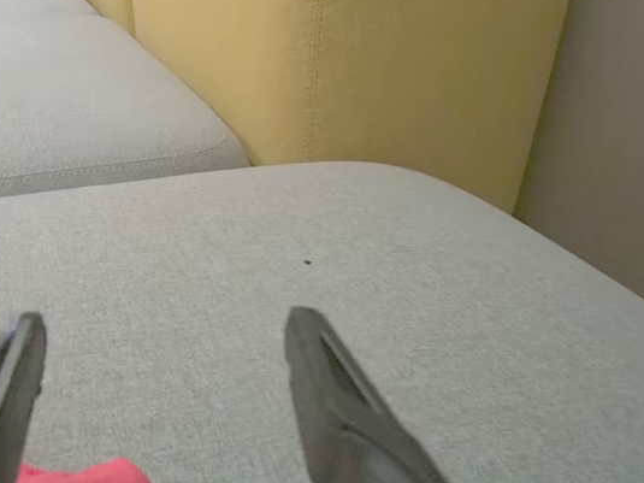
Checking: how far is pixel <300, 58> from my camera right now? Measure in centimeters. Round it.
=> Roughly 65 cm
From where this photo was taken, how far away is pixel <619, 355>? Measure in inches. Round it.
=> Roughly 13 in
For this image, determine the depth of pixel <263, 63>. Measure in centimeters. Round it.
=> Roughly 70 cm
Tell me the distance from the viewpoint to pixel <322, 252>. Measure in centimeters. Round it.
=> Roughly 37 cm
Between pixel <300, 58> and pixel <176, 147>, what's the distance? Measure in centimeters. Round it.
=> Roughly 16 cm
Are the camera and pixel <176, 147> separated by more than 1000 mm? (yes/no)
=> No
